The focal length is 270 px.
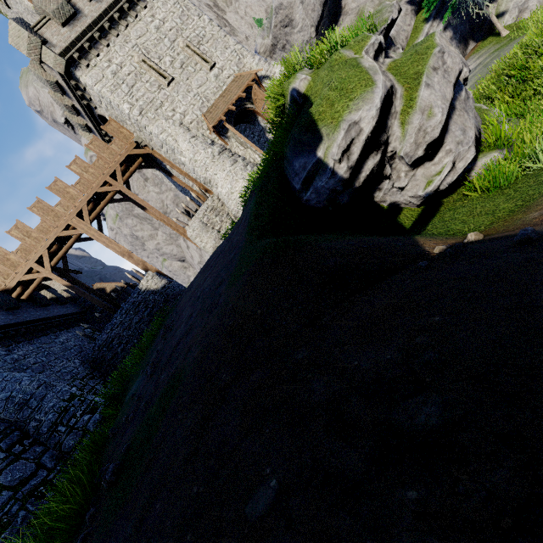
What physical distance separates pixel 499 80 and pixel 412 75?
14.3 m

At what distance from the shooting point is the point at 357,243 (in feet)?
19.3

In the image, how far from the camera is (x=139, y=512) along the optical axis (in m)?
3.37

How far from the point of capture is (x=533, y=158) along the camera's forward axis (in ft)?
21.2

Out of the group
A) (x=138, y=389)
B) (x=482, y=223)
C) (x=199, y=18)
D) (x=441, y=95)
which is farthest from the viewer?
(x=199, y=18)

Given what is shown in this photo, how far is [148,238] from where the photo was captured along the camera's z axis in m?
60.0

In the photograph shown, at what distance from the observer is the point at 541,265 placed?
9.77ft

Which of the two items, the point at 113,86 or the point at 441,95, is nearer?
the point at 441,95

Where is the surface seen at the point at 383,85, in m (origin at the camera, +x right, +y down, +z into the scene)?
(2.54, -4.21, 6.14)

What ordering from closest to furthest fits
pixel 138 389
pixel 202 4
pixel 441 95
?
1. pixel 441 95
2. pixel 138 389
3. pixel 202 4

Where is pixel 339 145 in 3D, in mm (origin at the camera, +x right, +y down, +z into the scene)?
(1603, -2957, 6371)

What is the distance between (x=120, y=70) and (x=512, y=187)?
23.0 meters

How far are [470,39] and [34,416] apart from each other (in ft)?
126

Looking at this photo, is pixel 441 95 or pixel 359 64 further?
pixel 359 64

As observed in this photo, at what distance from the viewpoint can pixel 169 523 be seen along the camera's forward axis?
9.07 ft

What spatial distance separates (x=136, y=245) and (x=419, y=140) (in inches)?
3260

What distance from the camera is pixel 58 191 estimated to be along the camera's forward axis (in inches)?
773

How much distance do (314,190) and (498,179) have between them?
14.3 feet

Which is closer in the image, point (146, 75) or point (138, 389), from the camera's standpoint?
point (138, 389)

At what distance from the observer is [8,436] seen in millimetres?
10109

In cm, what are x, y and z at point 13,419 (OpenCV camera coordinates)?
(-1021, 585, 1073)

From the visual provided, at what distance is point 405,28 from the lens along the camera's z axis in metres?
22.3

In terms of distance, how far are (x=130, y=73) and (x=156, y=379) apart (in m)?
20.9
